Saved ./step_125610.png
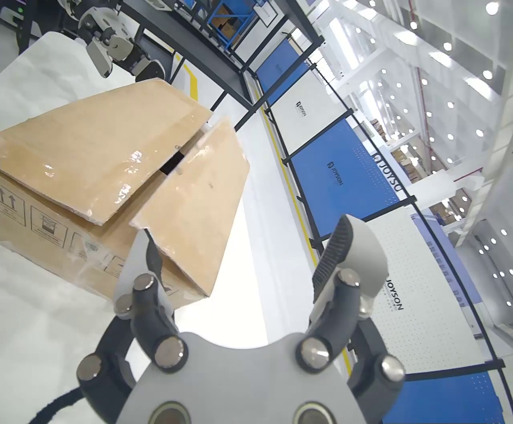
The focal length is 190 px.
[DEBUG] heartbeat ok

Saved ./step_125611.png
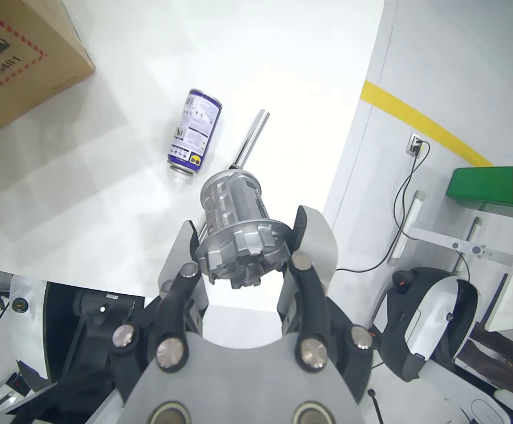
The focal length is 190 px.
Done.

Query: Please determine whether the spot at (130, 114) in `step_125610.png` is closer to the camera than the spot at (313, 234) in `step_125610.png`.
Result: yes
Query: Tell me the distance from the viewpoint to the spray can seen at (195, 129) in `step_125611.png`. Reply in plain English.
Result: Looks like 0.8 feet.
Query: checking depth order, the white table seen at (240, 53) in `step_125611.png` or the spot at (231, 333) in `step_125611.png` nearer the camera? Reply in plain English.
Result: Closer: the white table seen at (240, 53) in `step_125611.png`
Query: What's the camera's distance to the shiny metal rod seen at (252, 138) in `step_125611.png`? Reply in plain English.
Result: It's about 1.0 feet away.
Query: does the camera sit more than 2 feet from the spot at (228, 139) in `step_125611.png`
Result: no
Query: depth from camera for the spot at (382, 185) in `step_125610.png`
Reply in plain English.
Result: I'd say 6.8 feet.
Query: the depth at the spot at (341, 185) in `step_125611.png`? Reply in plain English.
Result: Maybe 3.5 feet.
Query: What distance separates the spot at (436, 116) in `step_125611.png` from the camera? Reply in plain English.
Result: The camera is 3.7 feet from the spot at (436, 116) in `step_125611.png`.
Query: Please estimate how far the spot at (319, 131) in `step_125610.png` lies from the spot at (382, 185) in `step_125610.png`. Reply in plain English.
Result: It's about 3.8 feet.
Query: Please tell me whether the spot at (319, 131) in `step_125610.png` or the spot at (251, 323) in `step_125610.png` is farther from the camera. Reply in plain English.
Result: That's the spot at (319, 131) in `step_125610.png`.
